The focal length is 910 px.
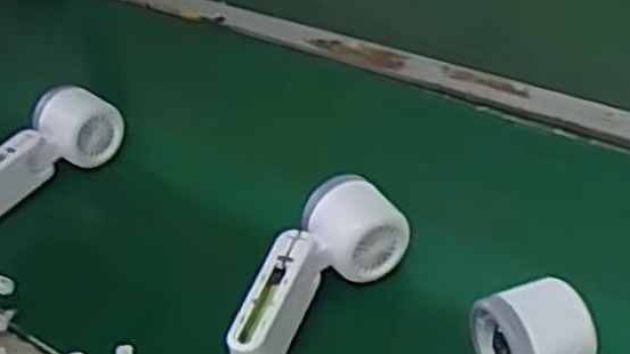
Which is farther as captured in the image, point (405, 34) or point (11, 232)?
point (405, 34)

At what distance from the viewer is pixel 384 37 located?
90.7 cm

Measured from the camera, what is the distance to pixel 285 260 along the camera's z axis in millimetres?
593

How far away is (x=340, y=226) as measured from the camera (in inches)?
23.83

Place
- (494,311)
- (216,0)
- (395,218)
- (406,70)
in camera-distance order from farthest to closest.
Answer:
(216,0) > (406,70) > (395,218) > (494,311)

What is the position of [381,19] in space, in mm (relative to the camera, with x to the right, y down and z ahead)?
(70, -165, 950)

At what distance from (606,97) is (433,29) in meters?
0.21

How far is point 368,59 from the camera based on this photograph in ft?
2.80

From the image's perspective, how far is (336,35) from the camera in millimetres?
910

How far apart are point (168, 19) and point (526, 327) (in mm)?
594

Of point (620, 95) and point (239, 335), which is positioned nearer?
point (239, 335)

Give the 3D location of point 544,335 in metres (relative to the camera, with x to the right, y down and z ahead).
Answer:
(0.129, 0.089, 0.511)

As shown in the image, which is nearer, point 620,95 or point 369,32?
point 620,95

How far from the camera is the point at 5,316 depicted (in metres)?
0.61

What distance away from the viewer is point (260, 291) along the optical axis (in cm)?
58.1

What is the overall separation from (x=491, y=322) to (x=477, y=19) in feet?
1.51

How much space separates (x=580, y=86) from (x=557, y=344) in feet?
1.15

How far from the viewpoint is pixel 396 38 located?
906 mm

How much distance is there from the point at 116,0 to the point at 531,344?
0.68m

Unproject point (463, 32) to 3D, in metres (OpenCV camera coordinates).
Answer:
(0.148, -0.144, 0.900)

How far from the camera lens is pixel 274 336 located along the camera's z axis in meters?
0.56

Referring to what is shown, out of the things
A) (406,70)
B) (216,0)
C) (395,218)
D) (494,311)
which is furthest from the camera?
(216,0)

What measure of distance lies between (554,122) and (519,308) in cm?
27.2
